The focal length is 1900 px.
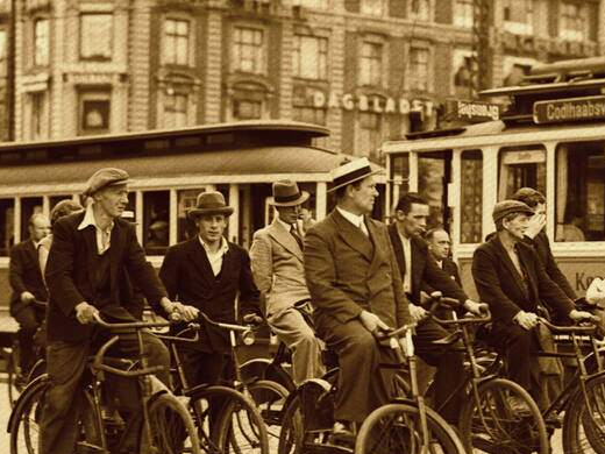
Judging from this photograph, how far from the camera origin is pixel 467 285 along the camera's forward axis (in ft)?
60.0

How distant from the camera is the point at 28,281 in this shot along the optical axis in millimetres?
17011

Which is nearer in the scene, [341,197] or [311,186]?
[341,197]

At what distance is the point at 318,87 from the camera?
66.6 metres

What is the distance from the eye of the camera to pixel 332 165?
24.9 m

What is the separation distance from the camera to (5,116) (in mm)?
64605

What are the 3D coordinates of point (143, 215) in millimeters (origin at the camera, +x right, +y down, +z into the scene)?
(-2166, -151, 25942)

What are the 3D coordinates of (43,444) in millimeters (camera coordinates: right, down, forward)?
(-1424, 1193, 10447)

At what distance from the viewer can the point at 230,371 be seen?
38.6ft

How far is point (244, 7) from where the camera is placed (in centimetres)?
6464

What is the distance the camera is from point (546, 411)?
1230 centimetres

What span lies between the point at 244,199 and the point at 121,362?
14.5m

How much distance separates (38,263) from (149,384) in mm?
7138

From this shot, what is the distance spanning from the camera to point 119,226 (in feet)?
34.9

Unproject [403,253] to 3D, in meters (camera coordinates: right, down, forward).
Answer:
(0.67, 0.17, 12.59)

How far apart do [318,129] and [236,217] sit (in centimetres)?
237

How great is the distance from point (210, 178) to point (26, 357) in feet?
15.2

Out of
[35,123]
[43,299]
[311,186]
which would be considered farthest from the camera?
[35,123]

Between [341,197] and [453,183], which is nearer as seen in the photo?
[341,197]

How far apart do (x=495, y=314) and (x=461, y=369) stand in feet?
1.67

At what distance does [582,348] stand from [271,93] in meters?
53.8

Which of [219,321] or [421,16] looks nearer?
[219,321]

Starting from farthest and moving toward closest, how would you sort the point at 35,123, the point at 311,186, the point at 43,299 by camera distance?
the point at 35,123 → the point at 311,186 → the point at 43,299
